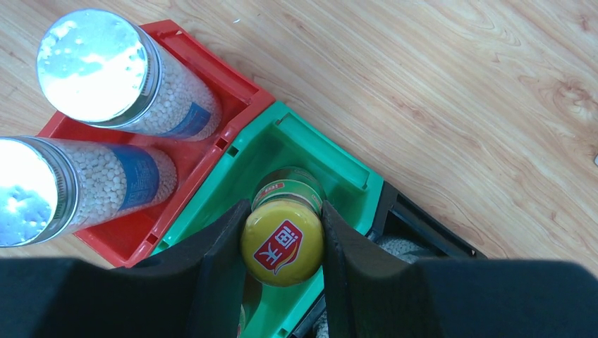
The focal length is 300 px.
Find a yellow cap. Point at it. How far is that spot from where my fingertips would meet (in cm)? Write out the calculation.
Where the fingertips would meet: at (284, 206), depth ≈ 14.9 cm
Yellow cap: at (283, 232), depth ≈ 11.1 cm
Forward = object depth - fingertip depth = 11.1 - 14.9 = -3.8 cm
Right of the fingertips ≈ 0.1 cm
Down from the fingertips ≈ 0.4 cm
Distance = √(forward² + right² + down²) = √((-3.8)² + 0.1² + 0.4²) = 3.8 cm
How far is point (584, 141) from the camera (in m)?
0.30
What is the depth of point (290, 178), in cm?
14.7
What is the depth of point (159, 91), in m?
0.17
